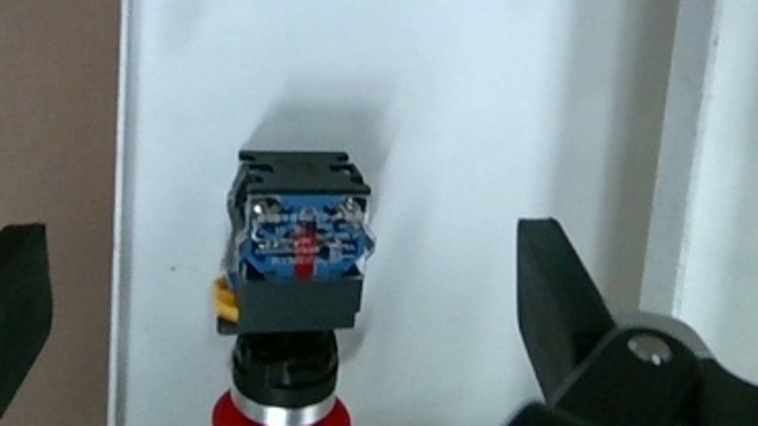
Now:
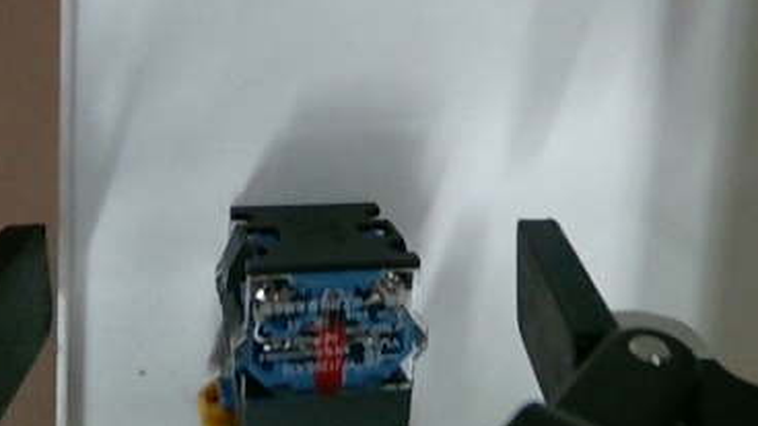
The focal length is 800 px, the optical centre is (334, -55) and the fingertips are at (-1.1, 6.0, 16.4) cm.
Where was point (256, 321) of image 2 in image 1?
[253, 226]
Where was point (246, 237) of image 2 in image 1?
[249, 171]
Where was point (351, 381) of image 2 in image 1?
[320, 272]
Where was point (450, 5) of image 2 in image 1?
[407, 8]
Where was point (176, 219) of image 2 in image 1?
[200, 156]
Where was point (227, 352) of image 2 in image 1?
[234, 251]
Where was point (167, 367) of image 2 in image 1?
[191, 265]
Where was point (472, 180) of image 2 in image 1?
[421, 137]
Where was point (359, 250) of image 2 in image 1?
[329, 181]
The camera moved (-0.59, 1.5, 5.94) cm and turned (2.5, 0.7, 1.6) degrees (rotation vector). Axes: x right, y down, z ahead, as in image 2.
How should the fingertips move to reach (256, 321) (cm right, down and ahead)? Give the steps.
In image 1: (253, 226)
Lens distortion: small
With the camera's turn undone = (253, 226) rotated by (-2.5, -0.7, -1.6) degrees = (250, 269)
Disparity in y = 269 - 321 = -52 px
Pixels from centre = 269 - (-55) = 324 px
Depth = (focal length × move down - pixels from centre × move ahead) / disparity = (800 × 1.5 - 324 × 5.94) / (-52) = (1200 - 1924.56) / (-52) = -724.56 / (-52) = 13.9 cm
Right of the camera = (x - centre x) × depth / focal length = (256 - 334) × 13.9 / 800 = -1.4 cm
Down from the camera = (y - centre y) × depth / focal length = (321 - (-55)) × 13.9 / 800 = 6.5 cm
Offset = (right, down, depth) - fingertips = (-1.4, 6.5, 13.9) - (-1.1, 6.0, 16.4) = (-0.3, 0.5, -2.5) cm
Between the fingers? maybe
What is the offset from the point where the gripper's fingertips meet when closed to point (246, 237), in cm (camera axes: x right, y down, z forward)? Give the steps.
In image 1: (249, 171)
Lens distortion: small
With the camera's turn undone = (249, 171) rotated by (-2.5, -0.7, -1.6) degrees = (245, 212)
Disparity in y = 212 - 237 = -25 px
Pixels from centre = 212 - (-55) = 267 px
Depth = (focal length × move down - pixels from centre × move ahead) / disparity = (800 × 1.5 - 267 × 5.94) / (-25) = (1200 - 1585.98) / (-25) = -385.98 / (-25) = 15.4 cm
Right of the camera = (x - centre x) × depth / focal length = (246 - 334) × 15.4 / 800 = -1.7 cm
Down from the camera = (y - centre y) × depth / focal length = (237 - (-55)) × 15.4 / 800 = 5.6 cm
Offset = (right, down, depth) - fingertips = (-1.7, 5.6, 15.4) - (-1.1, 6.0, 16.4) = (-0.6, -0.4, -1.0) cm
Between the fingers? yes
